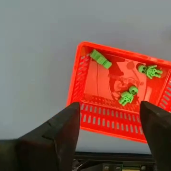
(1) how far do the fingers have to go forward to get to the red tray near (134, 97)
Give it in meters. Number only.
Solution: 0.124
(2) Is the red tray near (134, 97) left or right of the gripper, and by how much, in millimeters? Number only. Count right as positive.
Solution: 51
